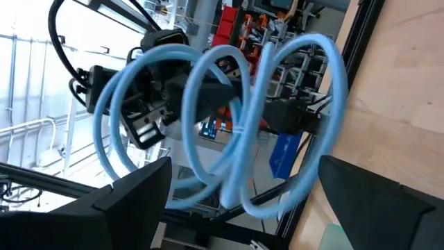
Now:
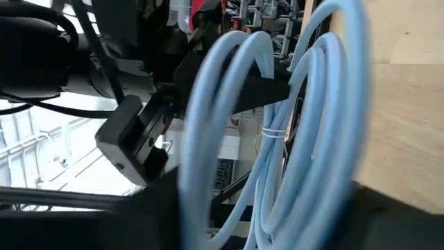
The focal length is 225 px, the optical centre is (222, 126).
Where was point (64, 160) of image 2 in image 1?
[63, 149]
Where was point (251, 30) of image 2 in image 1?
hidden
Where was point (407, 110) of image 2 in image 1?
[422, 170]
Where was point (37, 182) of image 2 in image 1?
[31, 166]
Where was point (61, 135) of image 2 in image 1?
[65, 124]
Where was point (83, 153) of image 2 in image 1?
[81, 145]
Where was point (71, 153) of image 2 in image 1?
[71, 142]
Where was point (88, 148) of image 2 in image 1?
[87, 142]
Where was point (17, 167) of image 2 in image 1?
[16, 147]
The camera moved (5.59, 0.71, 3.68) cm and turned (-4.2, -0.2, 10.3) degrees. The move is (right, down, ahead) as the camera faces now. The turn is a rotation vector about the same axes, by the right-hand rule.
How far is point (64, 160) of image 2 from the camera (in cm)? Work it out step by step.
In image 1: (63, 149)
Lens distortion: small
Corrected for the turn = (63, 149) rotated by (4.2, 0.2, -10.3) degrees = (71, 160)
Parallax in x = 71 − 64 = 7 px, too small to triangulate
Depth ≈ 305.8 cm
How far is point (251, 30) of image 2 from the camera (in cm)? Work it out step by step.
In image 1: hidden, so can't triangulate
Depth ≈ 201.1 cm
